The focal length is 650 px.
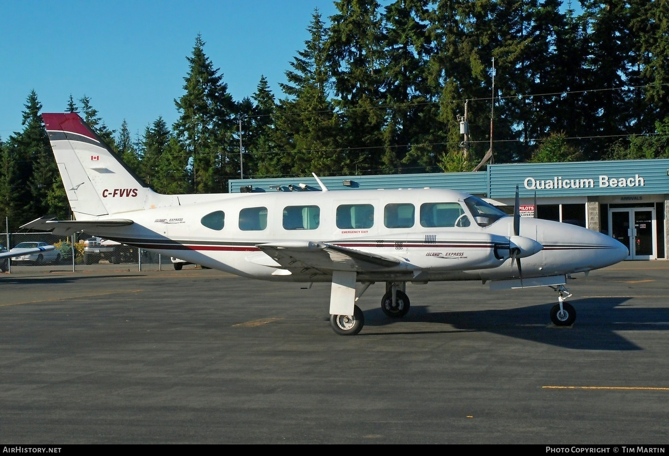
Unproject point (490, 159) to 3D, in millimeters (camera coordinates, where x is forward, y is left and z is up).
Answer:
(47062, -11205, 4953)

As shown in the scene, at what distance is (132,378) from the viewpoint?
877 cm

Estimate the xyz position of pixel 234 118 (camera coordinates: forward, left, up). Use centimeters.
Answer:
(7156, 1090, 1197)

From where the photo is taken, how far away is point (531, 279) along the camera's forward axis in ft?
40.0

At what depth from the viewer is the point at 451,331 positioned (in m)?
12.1

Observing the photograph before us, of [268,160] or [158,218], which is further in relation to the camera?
[268,160]

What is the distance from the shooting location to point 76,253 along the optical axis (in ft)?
141

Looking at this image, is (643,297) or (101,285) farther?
(101,285)

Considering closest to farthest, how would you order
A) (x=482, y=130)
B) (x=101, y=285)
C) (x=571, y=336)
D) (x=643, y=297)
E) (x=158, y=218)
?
1. (x=571, y=336)
2. (x=158, y=218)
3. (x=643, y=297)
4. (x=101, y=285)
5. (x=482, y=130)

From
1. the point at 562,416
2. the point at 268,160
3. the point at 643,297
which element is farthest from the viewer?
the point at 268,160

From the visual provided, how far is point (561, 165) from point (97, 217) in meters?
24.6

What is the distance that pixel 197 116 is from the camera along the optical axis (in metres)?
70.3

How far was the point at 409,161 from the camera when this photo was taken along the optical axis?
55.4 metres

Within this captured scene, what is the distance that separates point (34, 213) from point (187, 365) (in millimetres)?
70384

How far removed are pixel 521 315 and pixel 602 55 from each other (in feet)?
163

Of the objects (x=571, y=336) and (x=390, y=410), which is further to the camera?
(x=571, y=336)

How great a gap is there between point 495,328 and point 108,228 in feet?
26.5

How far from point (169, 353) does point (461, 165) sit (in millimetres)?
30890

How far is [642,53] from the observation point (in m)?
52.8

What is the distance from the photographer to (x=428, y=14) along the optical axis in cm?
5622

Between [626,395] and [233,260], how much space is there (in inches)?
305

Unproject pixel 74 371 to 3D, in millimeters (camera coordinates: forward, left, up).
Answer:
(9281, 3683, -2039)

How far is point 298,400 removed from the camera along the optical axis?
743 cm
